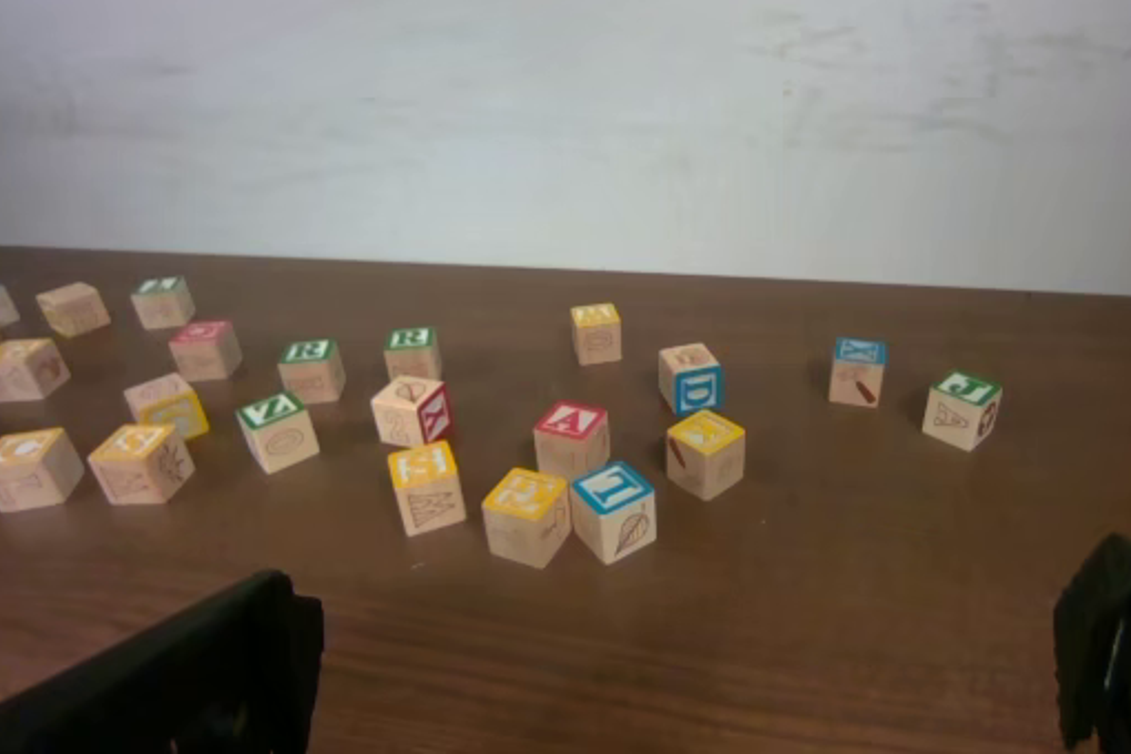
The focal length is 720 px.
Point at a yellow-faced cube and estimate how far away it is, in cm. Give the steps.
Location: (420, 466)
Endpoints: (417, 449), (438, 526)
Size in pixels = sqrt((438 - 417)^2 + (526 - 449)^2) = 80 px
Physical size: about 4.0 cm
Depth = focal length * physical size / size in pixels = 720 * 4.0 / 80 = 36.0 cm
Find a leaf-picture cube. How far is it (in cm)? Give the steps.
Location: (610, 495)
Endpoints: (595, 473), (634, 550)
Size in pixels = sqrt((634 - 595)^2 + (550 - 473)^2) = 86 px
Physical size: about 4.1 cm
Depth = focal length * physical size / size in pixels = 720 * 4.1 / 86 = 34.3 cm
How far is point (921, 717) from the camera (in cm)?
26.7
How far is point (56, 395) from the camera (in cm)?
48.5
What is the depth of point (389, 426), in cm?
41.9
